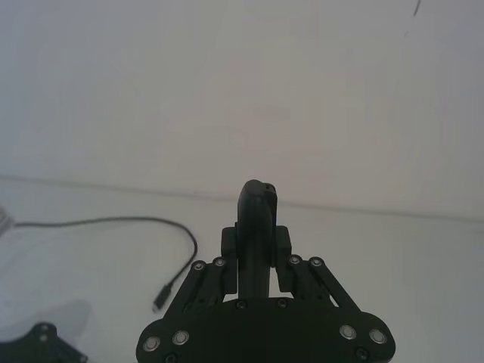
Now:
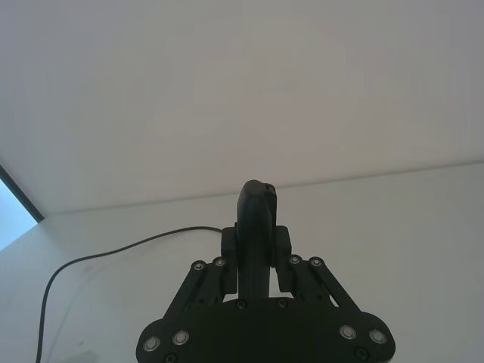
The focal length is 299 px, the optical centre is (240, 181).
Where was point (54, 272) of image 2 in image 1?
out of view
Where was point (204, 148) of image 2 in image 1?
[186, 150]
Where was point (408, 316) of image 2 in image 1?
hidden
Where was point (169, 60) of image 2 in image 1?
[184, 65]
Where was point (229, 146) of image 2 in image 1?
[210, 154]
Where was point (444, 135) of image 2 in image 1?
[384, 193]
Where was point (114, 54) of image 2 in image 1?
[133, 42]
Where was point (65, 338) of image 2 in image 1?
out of view
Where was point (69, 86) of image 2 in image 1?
[74, 54]
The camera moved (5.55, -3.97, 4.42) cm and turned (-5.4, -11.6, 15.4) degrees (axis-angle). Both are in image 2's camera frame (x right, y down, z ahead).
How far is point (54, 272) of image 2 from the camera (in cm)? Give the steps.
Same point in image 1: out of view, so can't triangulate
Estimated depth ~ 53.8 cm
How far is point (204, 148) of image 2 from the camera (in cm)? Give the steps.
Same point in image 1: (186, 150)
Lens distortion: small
With the camera's turn undone = (186, 150) rotated by (5.4, 11.6, -15.4) degrees = (236, 130)
Parallax in x = 236 - 204 = 32 px
Pixels from centre = 236 - 240 = -4 px
Depth = (focal length * move right - pixels from centre * move ahead) / parallax = (299 * 5.55 - (-4) * 4.42) / 32 = (1659.45 - (-17.68)) / 32 = 1677.13 / 32 = 52.4 cm
